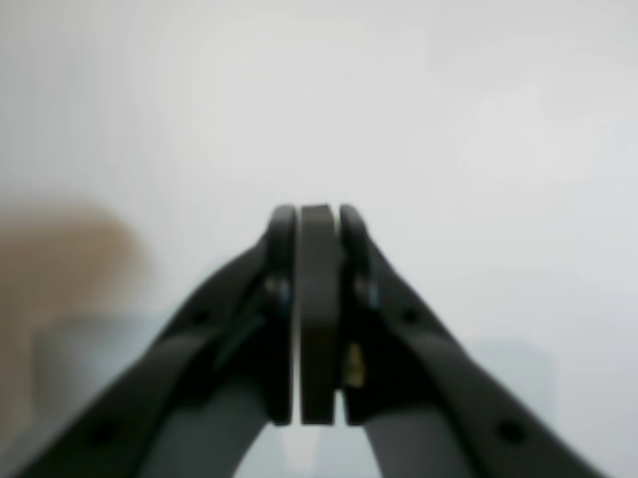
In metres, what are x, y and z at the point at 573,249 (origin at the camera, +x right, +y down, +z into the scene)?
(0.079, 0.004, 0.162)

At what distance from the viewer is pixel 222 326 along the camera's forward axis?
8.4 centimetres

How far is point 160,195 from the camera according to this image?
182 mm

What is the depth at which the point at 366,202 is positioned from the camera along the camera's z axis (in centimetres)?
17.1

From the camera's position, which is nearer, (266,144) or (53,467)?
(53,467)

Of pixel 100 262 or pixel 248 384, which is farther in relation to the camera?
pixel 100 262

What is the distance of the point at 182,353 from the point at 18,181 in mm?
149

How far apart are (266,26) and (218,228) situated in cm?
6.8

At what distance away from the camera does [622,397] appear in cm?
16.2

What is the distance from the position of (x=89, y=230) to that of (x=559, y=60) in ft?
0.544

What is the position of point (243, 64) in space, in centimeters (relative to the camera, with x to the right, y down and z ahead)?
(-2.5, -5.8, 17.5)

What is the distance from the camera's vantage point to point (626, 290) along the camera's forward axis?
6.30 inches

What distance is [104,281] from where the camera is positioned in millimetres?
187

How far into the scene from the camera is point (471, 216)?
0.546ft

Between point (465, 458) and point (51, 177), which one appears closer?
point (465, 458)

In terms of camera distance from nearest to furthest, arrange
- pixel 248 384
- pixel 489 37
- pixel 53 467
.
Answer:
pixel 53 467, pixel 248 384, pixel 489 37

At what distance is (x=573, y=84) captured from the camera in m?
0.160

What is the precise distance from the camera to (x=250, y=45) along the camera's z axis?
0.174 m

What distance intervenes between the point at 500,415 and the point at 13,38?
0.201 m

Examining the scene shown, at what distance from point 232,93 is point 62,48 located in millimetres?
64

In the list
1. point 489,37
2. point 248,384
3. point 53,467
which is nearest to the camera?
point 53,467

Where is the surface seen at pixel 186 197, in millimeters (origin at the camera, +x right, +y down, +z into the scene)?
(-46, -14, 181)

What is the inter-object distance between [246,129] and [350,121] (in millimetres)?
35
